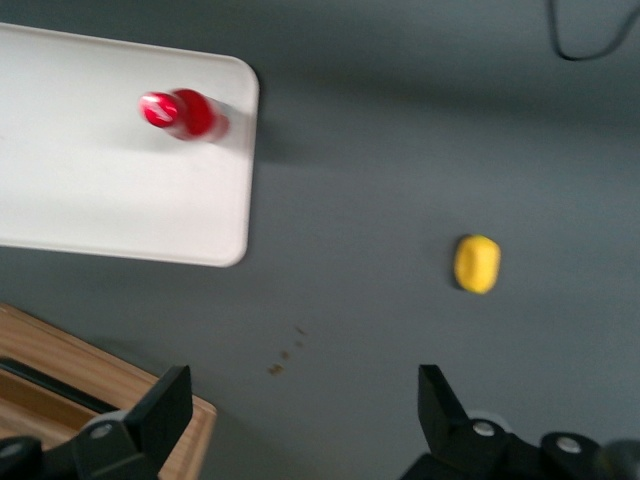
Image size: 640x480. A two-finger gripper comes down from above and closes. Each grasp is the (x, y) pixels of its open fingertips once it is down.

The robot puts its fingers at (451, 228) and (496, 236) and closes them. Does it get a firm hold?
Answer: No

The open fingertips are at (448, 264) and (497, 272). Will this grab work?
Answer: Yes

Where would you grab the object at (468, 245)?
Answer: [[447, 259], [501, 265]]

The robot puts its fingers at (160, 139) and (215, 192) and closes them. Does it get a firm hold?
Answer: No

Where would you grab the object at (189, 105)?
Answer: [[174, 146], [185, 85]]

